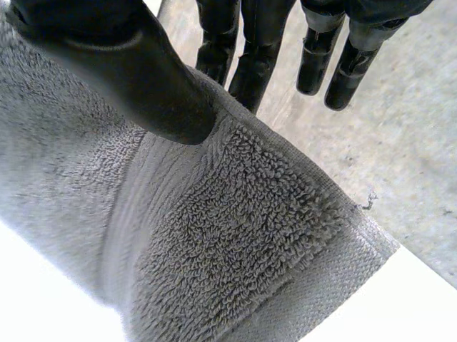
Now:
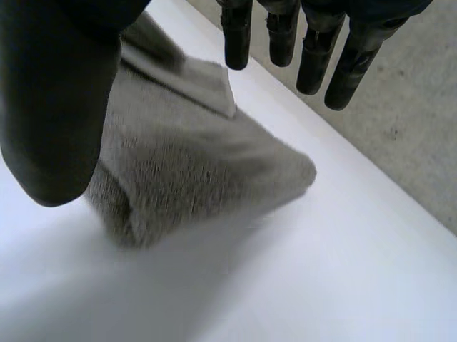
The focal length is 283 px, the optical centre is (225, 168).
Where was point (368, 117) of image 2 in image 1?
[326, 147]
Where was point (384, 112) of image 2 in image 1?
[338, 142]
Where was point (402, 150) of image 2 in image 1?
[357, 175]
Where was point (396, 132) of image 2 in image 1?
[351, 159]
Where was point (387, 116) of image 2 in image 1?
[341, 145]
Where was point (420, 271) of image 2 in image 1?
[361, 291]
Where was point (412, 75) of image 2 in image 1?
[357, 107]
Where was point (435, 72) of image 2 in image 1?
[376, 104]
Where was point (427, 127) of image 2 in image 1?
[376, 154]
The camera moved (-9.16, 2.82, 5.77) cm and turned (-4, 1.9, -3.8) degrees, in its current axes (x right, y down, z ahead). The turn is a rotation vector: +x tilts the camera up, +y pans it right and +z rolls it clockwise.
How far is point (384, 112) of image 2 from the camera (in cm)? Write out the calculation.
In image 1: (338, 142)
Lens distortion: small
Without the rotation = (338, 142) rotated by (4, -1.9, 3.8) degrees = (330, 130)
Shift in x = 330 - 384 = -54 px
Pixels from centre = 330 - 225 = 105 px
Depth = (focal length * move right - pixels from centre * move ahead) / shift = (283 * (-9.16) - 105 * 5.77) / (-54) = (-2592.28 - 605.85) / (-54) = -3198.13 / (-54) = 59.2 cm
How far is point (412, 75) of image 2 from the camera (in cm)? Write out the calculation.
In image 1: (357, 107)
Lens distortion: small
Without the rotation = (357, 107) rotated by (4, -1.9, 3.8) degrees = (352, 96)
Shift in x = 352 - 412 = -60 px
Pixels from centre = 352 - 225 = 127 px
Depth = (focal length * move right - pixels from centre * move ahead) / shift = (283 * (-9.16) - 127 * 5.77) / (-60) = (-2592.28 - 732.79) / (-60) = -3325.07 / (-60) = 55.4 cm
